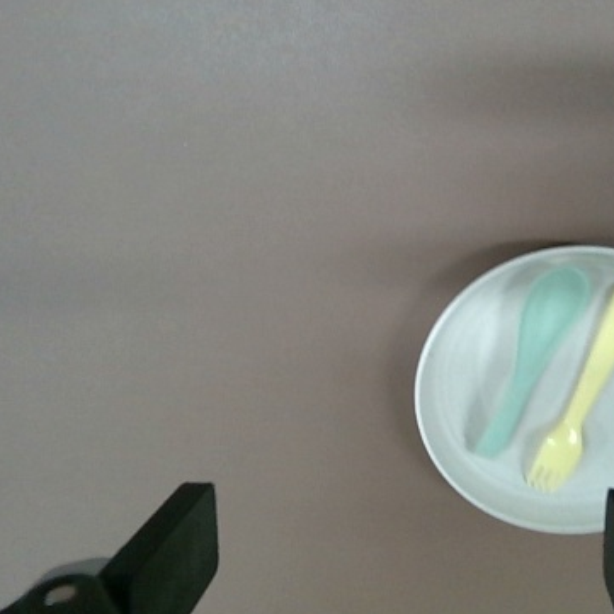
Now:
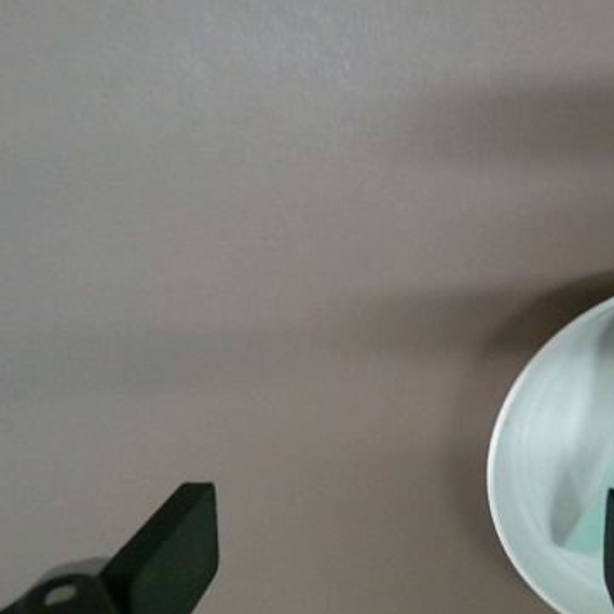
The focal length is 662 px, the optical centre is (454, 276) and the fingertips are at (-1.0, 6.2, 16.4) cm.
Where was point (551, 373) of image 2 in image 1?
[466, 316]
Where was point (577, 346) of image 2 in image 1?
[486, 295]
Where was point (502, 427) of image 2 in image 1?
[427, 357]
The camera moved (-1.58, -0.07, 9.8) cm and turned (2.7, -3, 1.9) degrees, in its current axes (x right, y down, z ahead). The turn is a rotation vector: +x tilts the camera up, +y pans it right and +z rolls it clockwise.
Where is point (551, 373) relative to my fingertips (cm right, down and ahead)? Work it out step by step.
Same point in image 1: (466, 316)
Lens distortion: small
Without the rotation = (466, 316) rotated by (-2.7, 3, -1.9) degrees = (503, 347)
Parallax in x = 503 - 551 = -48 px
Pixels from centre = 503 - 454 = 49 px
Depth = (focal length * move right - pixels from centre * move ahead) / parallax = (662 * (-1.58) - 49 * 9.8) / (-48) = (-1045.96 - 480.2) / (-48) = -1526.16 / (-48) = 31.8 cm
Right of the camera = (x - centre x) * depth / focal length = (551 - 454) * 31.8 / 662 = 4.7 cm
Down from the camera = (y - centre y) * depth / focal length = (373 - 276) * 31.8 / 662 = 4.7 cm
Offset = (right, down, depth) - fingertips = (4.7, 4.7, 31.8) - (-1.0, 6.2, 16.4) = (5.7, -1.5, 15.4) cm
If I closed now, would that point be between the fingertips? no
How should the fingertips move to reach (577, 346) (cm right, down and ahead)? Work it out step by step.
Same point in image 1: (486, 295)
Lens distortion: small
Without the rotation = (486, 295) rotated by (-2.7, 3, -1.9) degrees = (522, 325)
Parallax in x = 522 - 577 = -55 px
Pixels from centre = 522 - 454 = 68 px
Depth = (focal length * move right - pixels from centre * move ahead) / parallax = (662 * (-1.58) - 68 * 9.8) / (-55) = (-1045.96 - 666.4) / (-55) = -1712.36 / (-55) = 31.1 cm
Right of the camera = (x - centre x) * depth / focal length = (577 - 454) * 31.1 / 662 = 5.8 cm
Down from the camera = (y - centre y) * depth / focal length = (346 - 276) * 31.1 / 662 = 3.3 cm
Offset = (right, down, depth) - fingertips = (5.8, 3.3, 31.1) - (-1.0, 6.2, 16.4) = (6.8, -2.9, 14.7) cm
If I closed now, would that point be between the fingertips? no
